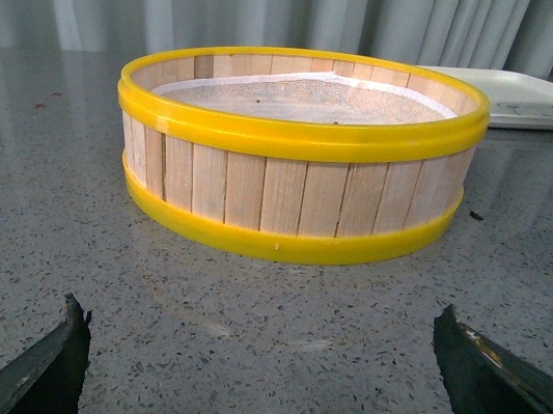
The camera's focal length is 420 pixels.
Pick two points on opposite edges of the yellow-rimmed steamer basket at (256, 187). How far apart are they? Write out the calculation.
Physical size ≈ 17.9 cm
Edge pixels: (124, 137), (465, 173)
Apparent size = sqrt((465 - 124)^2 + (173 - 137)^2) = 343 px
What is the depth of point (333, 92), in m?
0.348
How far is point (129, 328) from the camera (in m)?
0.159
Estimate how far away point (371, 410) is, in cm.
13.3
